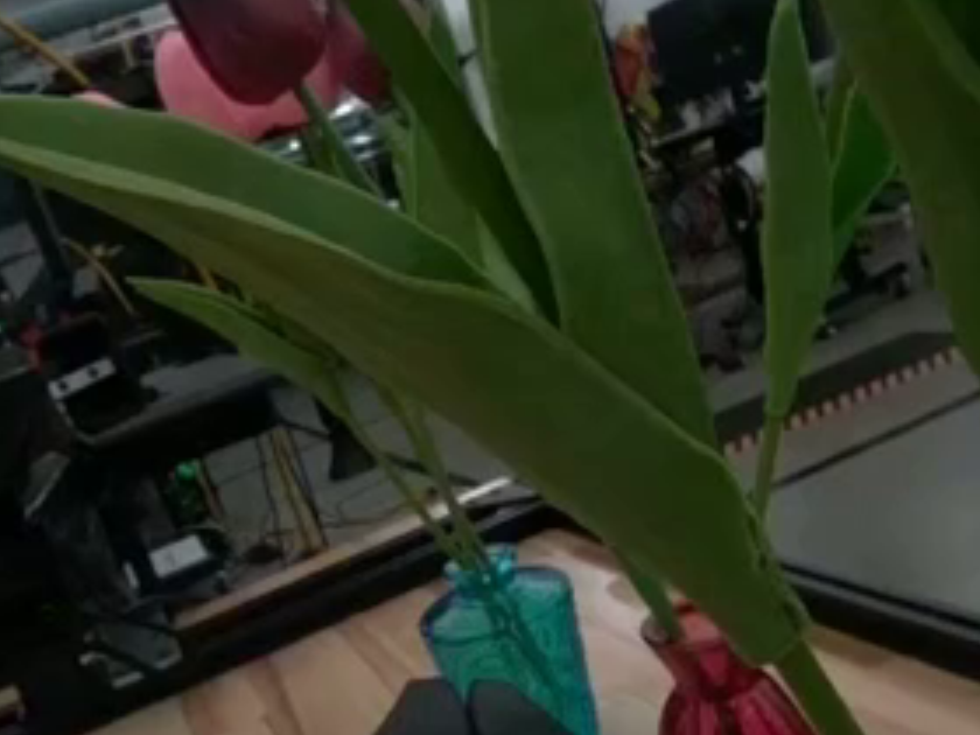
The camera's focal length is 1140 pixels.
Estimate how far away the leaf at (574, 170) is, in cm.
12.8
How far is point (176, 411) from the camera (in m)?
1.138
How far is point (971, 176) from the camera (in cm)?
9.4
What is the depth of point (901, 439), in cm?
311.2
